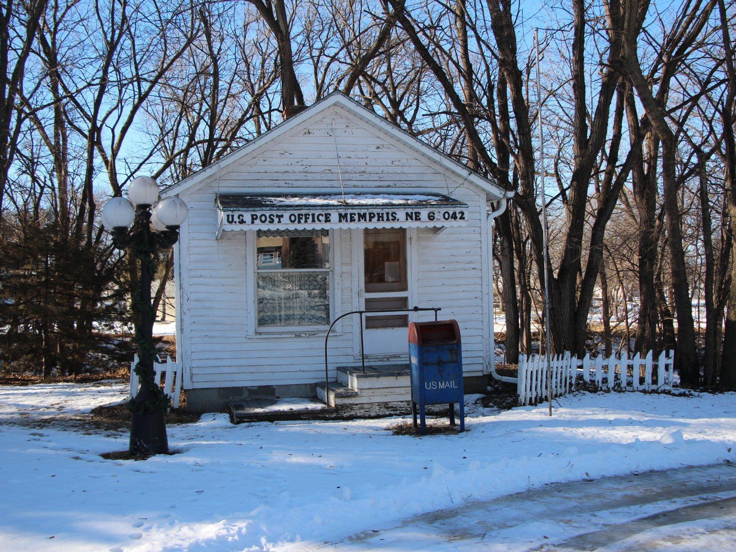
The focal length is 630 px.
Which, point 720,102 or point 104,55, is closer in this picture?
point 720,102

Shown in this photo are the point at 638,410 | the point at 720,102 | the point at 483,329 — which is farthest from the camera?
the point at 720,102

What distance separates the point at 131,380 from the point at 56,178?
13.5 m

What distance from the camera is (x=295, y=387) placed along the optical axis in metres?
10.7

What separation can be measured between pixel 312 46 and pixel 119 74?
7079 mm

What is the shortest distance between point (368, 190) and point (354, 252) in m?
1.13

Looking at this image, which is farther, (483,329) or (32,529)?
(483,329)

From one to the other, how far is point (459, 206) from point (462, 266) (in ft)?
5.29

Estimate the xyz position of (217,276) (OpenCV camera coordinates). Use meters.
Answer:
(-2.50, 0.01, 10.43)

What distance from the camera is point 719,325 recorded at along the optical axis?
1351 centimetres

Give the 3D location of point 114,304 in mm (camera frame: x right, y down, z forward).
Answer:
(-6183, 687, 15247)

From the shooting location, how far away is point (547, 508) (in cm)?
555

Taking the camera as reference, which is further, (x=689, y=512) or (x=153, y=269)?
(x=153, y=269)

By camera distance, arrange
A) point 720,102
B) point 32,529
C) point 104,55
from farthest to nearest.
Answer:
point 104,55 → point 720,102 → point 32,529

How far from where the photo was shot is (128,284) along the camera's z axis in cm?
1547

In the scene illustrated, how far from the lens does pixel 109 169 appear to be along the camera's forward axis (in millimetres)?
20922

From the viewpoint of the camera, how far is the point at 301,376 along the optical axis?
35.0 feet

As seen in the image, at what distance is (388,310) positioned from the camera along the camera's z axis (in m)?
10.8

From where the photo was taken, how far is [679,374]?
1267 centimetres

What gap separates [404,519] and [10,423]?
672cm

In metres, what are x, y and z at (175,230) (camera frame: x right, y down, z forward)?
(-2.26, -0.54, 7.37)

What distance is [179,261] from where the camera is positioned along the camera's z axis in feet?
33.8

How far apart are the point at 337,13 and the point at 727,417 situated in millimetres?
17551
